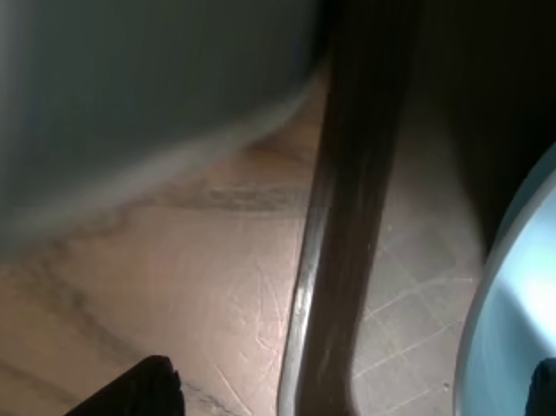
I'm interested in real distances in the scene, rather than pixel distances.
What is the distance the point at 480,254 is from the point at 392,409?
47 millimetres

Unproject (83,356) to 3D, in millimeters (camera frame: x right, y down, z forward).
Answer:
(-50, 39, 161)

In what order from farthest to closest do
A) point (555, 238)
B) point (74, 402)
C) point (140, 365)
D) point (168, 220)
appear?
point (74, 402)
point (168, 220)
point (555, 238)
point (140, 365)

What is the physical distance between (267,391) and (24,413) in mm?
70

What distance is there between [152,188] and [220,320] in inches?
1.45

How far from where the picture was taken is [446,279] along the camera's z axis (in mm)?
132

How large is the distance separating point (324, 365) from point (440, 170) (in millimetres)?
57

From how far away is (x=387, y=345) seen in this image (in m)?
0.140

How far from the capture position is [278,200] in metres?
0.135

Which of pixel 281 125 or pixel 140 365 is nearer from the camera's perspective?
pixel 140 365

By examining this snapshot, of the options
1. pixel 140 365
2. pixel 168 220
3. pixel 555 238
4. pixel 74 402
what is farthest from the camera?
pixel 74 402

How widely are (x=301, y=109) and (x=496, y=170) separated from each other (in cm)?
4.4

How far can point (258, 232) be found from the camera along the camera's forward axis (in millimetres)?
139

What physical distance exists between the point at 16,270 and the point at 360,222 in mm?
89

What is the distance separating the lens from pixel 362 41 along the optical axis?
0.391 feet

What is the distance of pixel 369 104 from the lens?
123 mm

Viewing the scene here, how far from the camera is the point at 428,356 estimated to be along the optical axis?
0.455 ft

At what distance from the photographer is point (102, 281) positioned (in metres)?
0.152

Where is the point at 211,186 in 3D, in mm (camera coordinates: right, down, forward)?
(-15, -5, 138)

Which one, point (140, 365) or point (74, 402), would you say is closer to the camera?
point (140, 365)

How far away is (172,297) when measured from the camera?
14.9 cm

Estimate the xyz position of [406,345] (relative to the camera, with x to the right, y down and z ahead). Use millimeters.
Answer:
(31, 33, 139)

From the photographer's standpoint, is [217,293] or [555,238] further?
[217,293]
